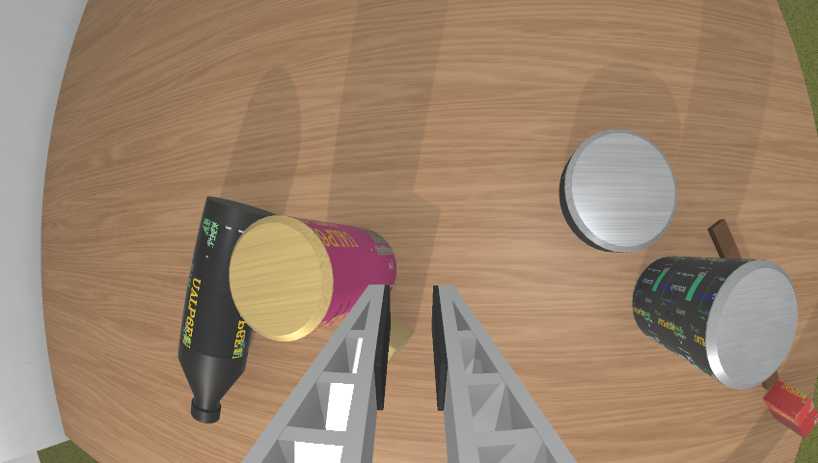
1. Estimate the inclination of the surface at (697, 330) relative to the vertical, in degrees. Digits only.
0
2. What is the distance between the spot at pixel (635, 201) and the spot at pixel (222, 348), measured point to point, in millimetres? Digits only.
327
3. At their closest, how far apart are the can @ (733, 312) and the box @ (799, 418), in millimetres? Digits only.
123
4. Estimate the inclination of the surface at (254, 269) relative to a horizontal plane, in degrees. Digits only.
0
